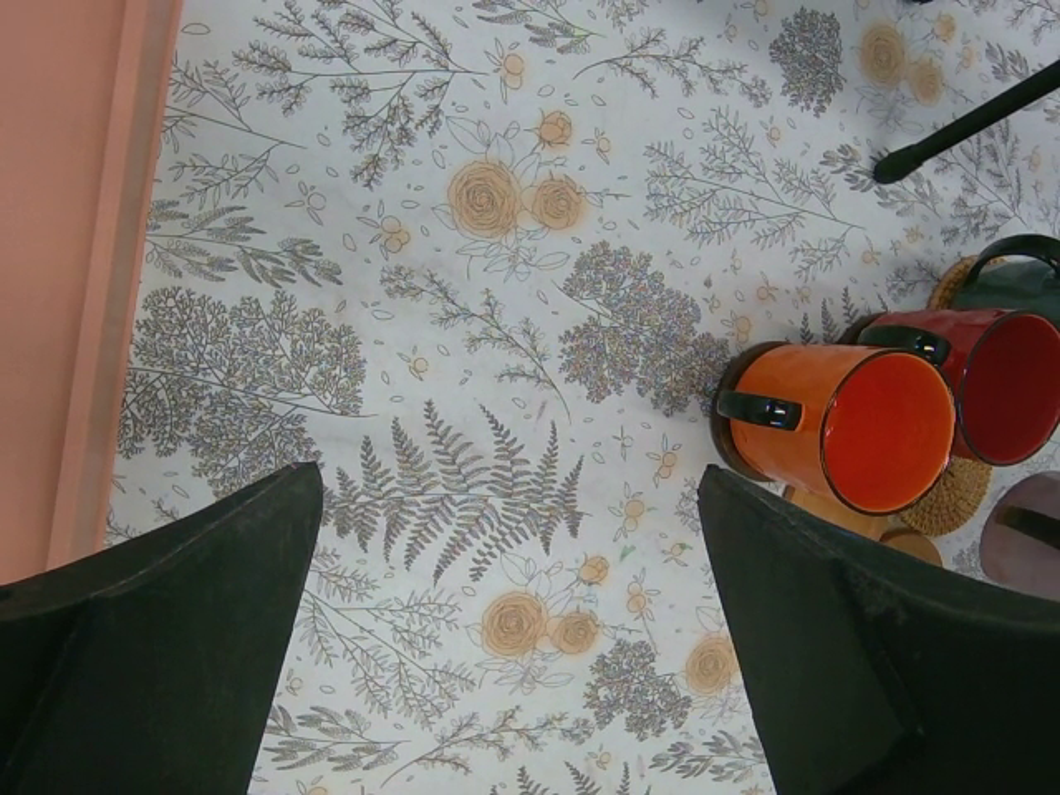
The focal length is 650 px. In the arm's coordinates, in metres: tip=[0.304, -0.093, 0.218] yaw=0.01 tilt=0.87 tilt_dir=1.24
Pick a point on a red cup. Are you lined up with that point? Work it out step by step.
Red cup: pixel (996, 356)
Where the gripper would land if lowered vertically: (374, 410)
Gap right in the image: about 0.366 m
Gap up in the image: about 0.029 m
Image right, in the arm's axes = (cos(yaw), sin(yaw)) = (cos(0.01), sin(0.01)) = (1.000, 0.010)
Image up, in the arm's axes = (-sin(yaw), cos(yaw)) = (-0.010, 1.000)
Move = gap right * image right + gap up * image up = 0.366 * (1.000, 0.010) + 0.029 * (-0.010, 1.000) = (0.366, 0.033) m
Goal = tip + move = (0.304, -0.093) + (0.366, 0.033) = (0.670, -0.060) m
Distance to move = sqrt(0.366^2 + 0.033^2) = 0.367 m
Lined up (within 0.02 m)? 0.367 >= 0.02, so no
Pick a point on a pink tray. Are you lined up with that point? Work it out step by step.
Pink tray: pixel (83, 65)
Where the gripper would land if lowered vertically: (374, 410)
Gap right in the image: about -0.120 m
Gap up in the image: about 0.146 m
Image right, in the arm's axes = (cos(yaw), sin(yaw)) = (cos(0.01), sin(0.01)) = (1.000, 0.010)
Image up, in the arm's axes = (-sin(yaw), cos(yaw)) = (-0.010, 1.000)
Move = gap right * image right + gap up * image up = -0.120 * (1.000, 0.010) + 0.146 * (-0.010, 1.000) = (-0.121, 0.145) m
Goal = tip + move = (0.304, -0.093) + (-0.121, 0.145) = (0.183, 0.052) m
Distance to move = sqrt((-0.121)^2 + 0.145^2) = 0.189 m
Lined up (within 0.02 m)? 0.189 >= 0.02, so no
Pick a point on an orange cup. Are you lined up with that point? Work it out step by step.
Orange cup: pixel (848, 423)
Where the gripper would land if lowered vertically: (374, 410)
Gap right in the image: about 0.284 m
Gap up in the image: about -0.013 m
Image right, in the arm's axes = (cos(yaw), sin(yaw)) = (cos(0.01), sin(0.01)) = (1.000, 0.010)
Image up, in the arm's axes = (-sin(yaw), cos(yaw)) = (-0.010, 1.000)
Move = gap right * image right + gap up * image up = 0.284 * (1.000, 0.010) + (-0.013) * (-0.010, 1.000) = (0.284, -0.010) m
Goal = tip + move = (0.304, -0.093) + (0.284, -0.010) = (0.588, -0.103) m
Distance to move = sqrt(0.284^2 + (-0.010)^2) = 0.284 m
Lined up (within 0.02 m)? 0.284 >= 0.02, so no
